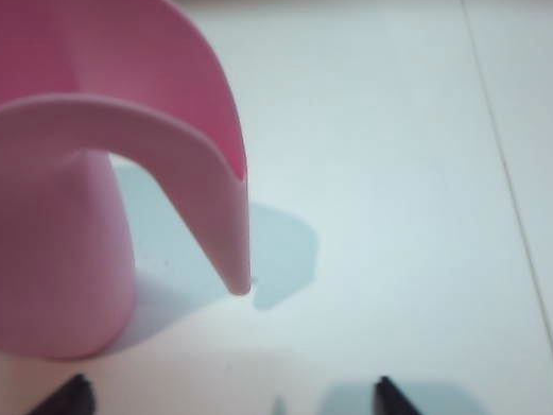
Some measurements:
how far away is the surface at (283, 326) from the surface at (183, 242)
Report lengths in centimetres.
It's about 9.4 cm.

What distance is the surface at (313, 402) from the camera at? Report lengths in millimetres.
Depth: 275 mm.

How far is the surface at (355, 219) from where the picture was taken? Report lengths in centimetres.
Roughly 33.7 cm from the viewpoint.

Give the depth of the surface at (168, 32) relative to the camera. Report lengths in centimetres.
That's 17.3 cm.

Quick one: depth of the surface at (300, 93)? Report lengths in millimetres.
Close to 408 mm.

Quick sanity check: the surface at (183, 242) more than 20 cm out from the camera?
yep

